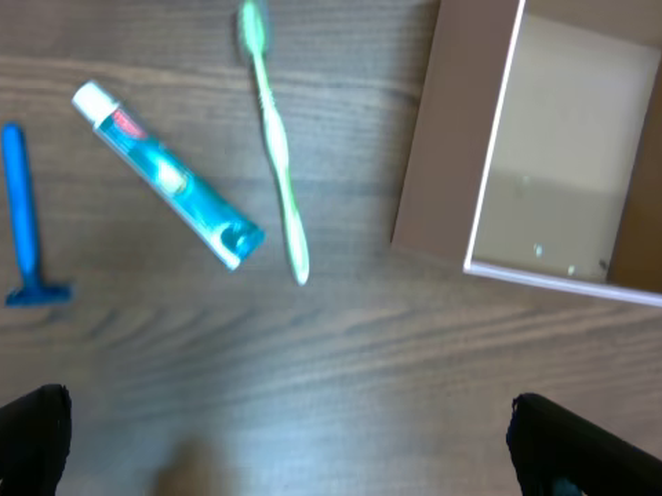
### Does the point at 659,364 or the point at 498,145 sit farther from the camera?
The point at 659,364

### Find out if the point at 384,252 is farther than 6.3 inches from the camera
Yes

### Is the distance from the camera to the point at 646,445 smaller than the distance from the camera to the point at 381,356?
No

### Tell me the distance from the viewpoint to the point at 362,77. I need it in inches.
12.4 inches

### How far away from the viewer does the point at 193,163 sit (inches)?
11.6 inches

